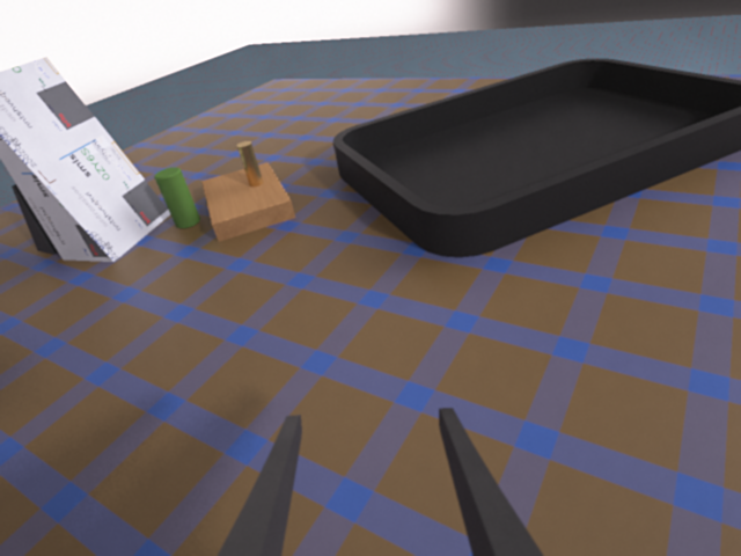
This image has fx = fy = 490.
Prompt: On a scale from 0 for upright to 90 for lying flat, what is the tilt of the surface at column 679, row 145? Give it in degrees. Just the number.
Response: 0

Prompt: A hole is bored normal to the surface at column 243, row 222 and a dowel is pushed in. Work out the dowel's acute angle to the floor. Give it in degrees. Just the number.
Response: 0

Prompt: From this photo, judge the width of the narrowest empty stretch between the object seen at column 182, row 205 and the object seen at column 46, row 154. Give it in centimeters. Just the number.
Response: 1.6

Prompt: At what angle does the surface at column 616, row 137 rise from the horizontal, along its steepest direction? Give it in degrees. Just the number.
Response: 0

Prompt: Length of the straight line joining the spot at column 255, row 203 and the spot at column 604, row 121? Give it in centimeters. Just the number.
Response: 28.1

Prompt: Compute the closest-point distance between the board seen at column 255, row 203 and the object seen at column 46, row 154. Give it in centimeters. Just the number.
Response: 2.9

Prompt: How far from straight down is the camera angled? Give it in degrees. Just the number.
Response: 55

